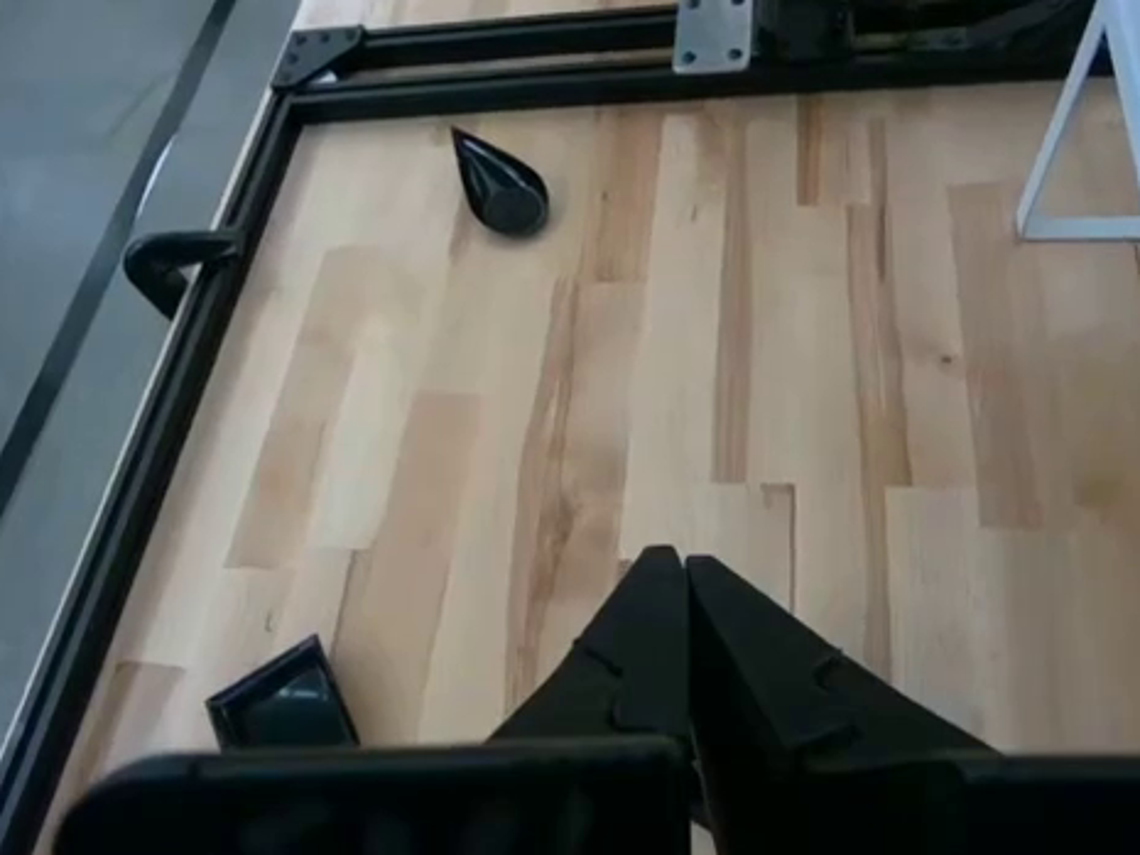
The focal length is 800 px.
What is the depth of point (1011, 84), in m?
0.497
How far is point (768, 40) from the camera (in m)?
0.512
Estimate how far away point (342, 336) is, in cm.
49.2
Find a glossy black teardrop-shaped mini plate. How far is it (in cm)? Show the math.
Pixel: (506, 192)
Endpoints: (478, 216), (508, 155)
Apparent span = sqrt((508 - 478)^2 + (216 - 155)^2) = 68 px
Physical span: about 4.5 cm
Depth = focal length * physical span / apparent span = 800 * 4.5 / 68 = 52.9 cm
